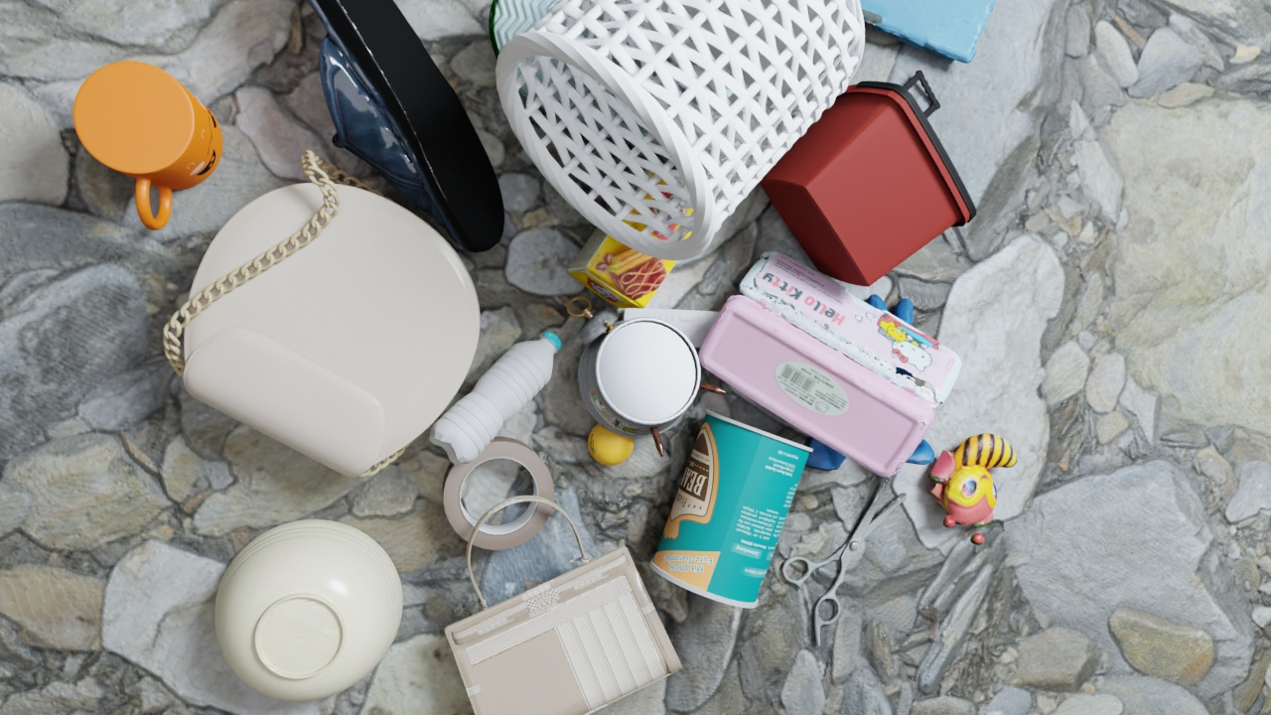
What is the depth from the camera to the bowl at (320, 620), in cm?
73.5
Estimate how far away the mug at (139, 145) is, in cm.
67.8
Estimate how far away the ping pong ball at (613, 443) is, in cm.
79.9
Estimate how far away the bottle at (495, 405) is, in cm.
76.3
